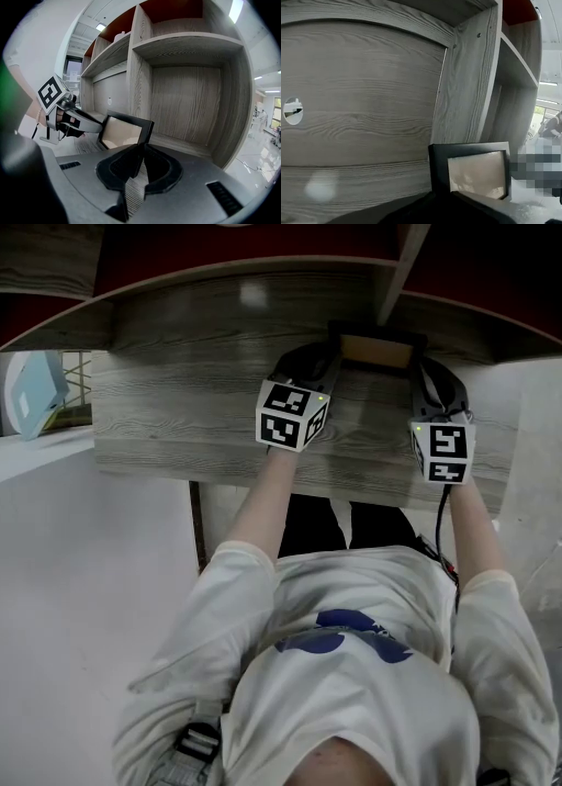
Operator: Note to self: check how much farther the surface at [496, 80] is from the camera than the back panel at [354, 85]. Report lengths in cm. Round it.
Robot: 12 cm.
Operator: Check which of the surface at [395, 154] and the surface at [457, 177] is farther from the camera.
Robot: The surface at [395, 154].
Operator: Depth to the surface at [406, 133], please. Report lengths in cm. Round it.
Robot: 24 cm.
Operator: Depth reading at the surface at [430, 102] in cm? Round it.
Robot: 25 cm.
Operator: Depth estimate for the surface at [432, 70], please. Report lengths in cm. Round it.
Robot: 24 cm.
